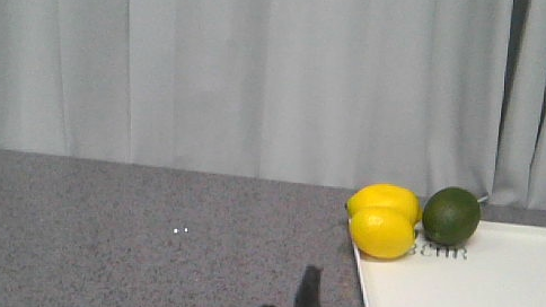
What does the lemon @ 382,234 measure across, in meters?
0.072 meters
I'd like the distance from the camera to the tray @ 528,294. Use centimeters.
60.7 centimeters
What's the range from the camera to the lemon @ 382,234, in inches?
23.8 inches
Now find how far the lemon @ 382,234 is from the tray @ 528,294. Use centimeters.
17.1 centimeters
